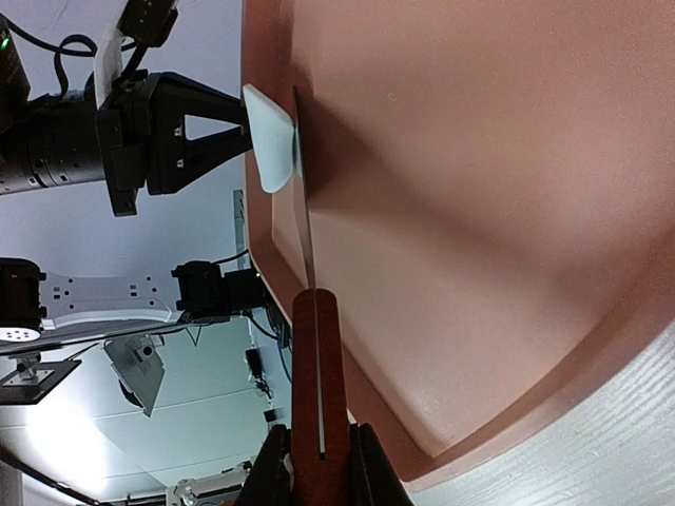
What's the range from the camera to the spot at (442, 368)? Report lengths in m. ~0.154 m
So how far away from us is the wrapper at (269, 148) in this picture? Report lengths in m. ~0.183 m
Which one is closer to the lens, the spot at (40, 445) or the spot at (615, 462), in this image? the spot at (615, 462)
Is the spot at (289, 288) more than 0.51 m from where the picture was taken? True or false? false
Tell me how far it is between the spot at (470, 317) and the wrapper at (269, 148). Report lengths in m. ~0.128 m
